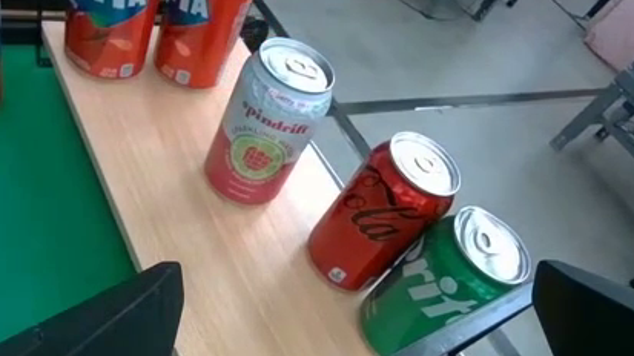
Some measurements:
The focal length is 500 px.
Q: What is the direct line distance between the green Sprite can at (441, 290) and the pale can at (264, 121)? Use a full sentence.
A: The real-world distance between the green Sprite can at (441, 290) and the pale can at (264, 121) is approximately 6.2 inches.
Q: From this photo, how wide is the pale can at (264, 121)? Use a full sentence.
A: The pale can at (264, 121) is roughly 2.5 inches across.
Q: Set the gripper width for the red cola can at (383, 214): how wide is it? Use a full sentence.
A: A gripper closing on the red cola can at (383, 214) needs an opening of about 2.4 inches.
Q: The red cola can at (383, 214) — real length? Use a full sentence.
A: The object referred to as the red cola can at (383, 214) is roughly 5.1 inches long.
